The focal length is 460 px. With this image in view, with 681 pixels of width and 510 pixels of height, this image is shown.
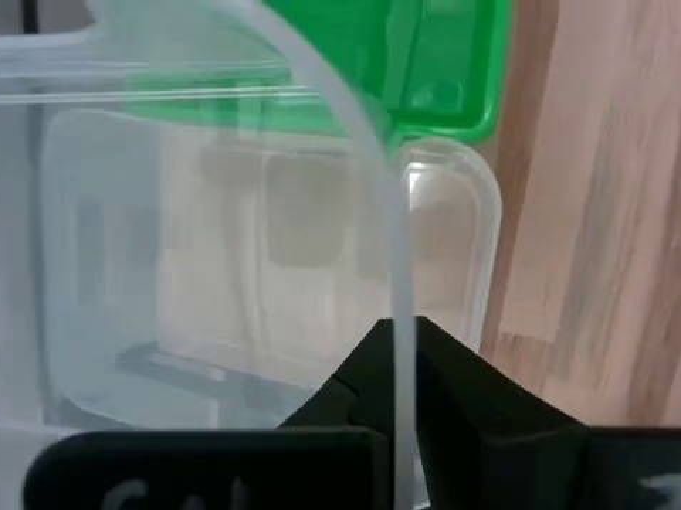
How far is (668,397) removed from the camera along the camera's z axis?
33.6 centimetres

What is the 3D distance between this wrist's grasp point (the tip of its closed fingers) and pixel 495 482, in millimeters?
57

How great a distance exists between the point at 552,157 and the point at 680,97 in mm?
90

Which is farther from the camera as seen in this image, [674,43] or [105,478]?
[674,43]

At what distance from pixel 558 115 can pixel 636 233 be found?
0.105 meters

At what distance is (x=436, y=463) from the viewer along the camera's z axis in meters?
0.078

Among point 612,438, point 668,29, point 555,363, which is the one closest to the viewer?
point 612,438

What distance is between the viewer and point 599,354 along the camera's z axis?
1.147ft

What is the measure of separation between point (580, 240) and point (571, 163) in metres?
0.059

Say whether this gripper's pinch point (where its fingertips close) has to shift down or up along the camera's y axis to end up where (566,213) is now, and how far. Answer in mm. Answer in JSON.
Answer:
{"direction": "up", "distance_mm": 52}

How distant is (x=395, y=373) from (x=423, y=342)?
0.016 m

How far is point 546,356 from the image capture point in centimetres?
36.4

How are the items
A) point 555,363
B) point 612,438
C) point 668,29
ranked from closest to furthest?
point 612,438, point 668,29, point 555,363

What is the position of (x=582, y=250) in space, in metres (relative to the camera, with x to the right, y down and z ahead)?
(0.185, -0.004, 0.344)

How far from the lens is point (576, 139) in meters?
0.335

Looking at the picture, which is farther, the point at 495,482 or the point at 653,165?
the point at 653,165

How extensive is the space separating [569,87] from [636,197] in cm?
9.5

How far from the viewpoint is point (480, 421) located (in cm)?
6.0

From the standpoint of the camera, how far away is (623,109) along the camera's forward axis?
32.1 centimetres

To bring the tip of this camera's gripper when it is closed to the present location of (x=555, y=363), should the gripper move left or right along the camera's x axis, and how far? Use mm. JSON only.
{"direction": "right", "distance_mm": 160}

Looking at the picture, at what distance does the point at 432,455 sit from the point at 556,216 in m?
0.313

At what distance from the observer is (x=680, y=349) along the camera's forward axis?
32.9 centimetres

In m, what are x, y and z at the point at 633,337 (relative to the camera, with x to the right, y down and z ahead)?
(0.224, 0.063, 0.339)

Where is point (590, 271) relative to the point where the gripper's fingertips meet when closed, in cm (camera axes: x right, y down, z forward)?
(17.8, -0.8, 23.5)

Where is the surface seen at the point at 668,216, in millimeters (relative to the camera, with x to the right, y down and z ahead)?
(237, -28, 320)

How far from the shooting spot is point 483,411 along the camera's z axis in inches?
2.43

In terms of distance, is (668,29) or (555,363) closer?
(668,29)
